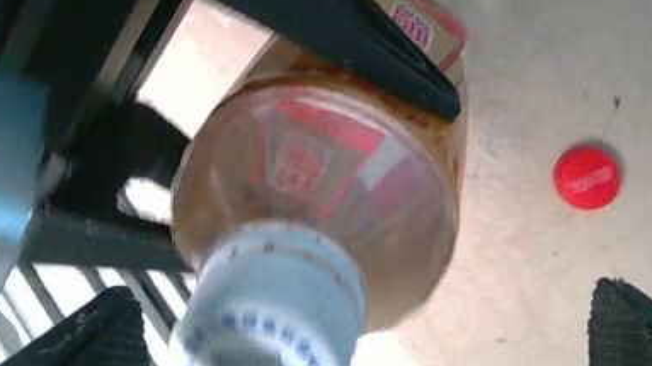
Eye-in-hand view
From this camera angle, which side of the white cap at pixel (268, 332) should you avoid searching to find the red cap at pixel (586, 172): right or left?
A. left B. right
A. left
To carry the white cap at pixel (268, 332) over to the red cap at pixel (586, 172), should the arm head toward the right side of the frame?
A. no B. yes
B. yes
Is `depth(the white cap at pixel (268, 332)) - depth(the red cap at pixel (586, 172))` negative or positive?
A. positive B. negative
B. negative
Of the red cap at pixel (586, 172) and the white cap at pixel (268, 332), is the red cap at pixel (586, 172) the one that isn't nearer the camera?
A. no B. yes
B. yes
